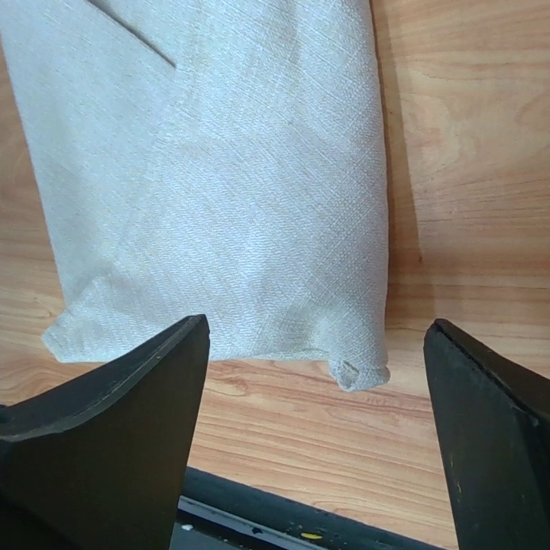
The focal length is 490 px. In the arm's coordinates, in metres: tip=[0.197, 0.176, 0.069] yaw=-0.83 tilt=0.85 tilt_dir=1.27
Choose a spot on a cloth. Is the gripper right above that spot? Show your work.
Cloth: pixel (201, 113)
Spot straight below the gripper: (370, 301)
Error right in the image: about -0.092 m
Error up in the image: about 0.077 m
Image right, in the arm's axes = (cos(yaw), sin(yaw)) = (cos(-0.83), sin(-0.83)) = (0.675, -0.738)
Image up, in the arm's axes = (-sin(yaw), cos(yaw)) = (0.738, 0.675)
Move = error right * image right + error up * image up = -0.092 * (0.675, -0.738) + 0.077 * (0.738, 0.675) = (-0.005, 0.120) m
Target = tip + move = (0.197, 0.176) + (-0.005, 0.120) = (0.192, 0.296) m
Length of the move = sqrt((-0.005)^2 + 0.120^2) = 0.120 m
Lined up (within 0.02 m)? 0.120 >= 0.02, so no
